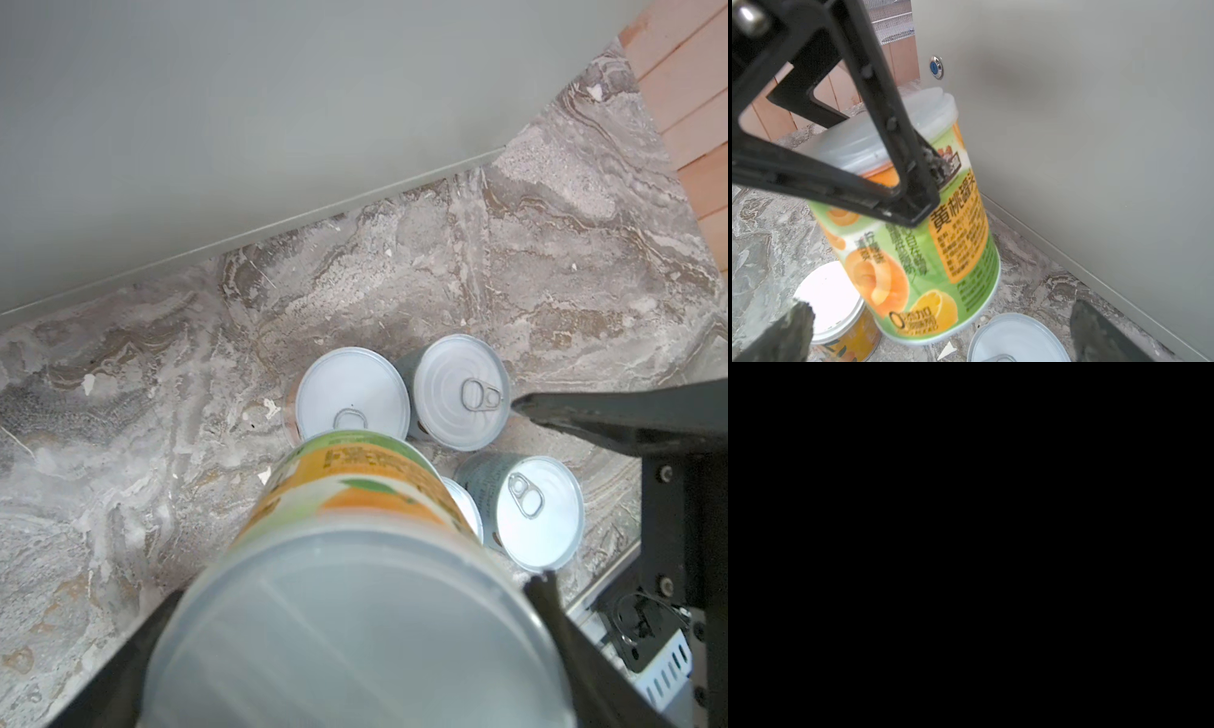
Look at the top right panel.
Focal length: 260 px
From the end effector fingertips to the peach can seen at <919, 260> it is two centimetres.
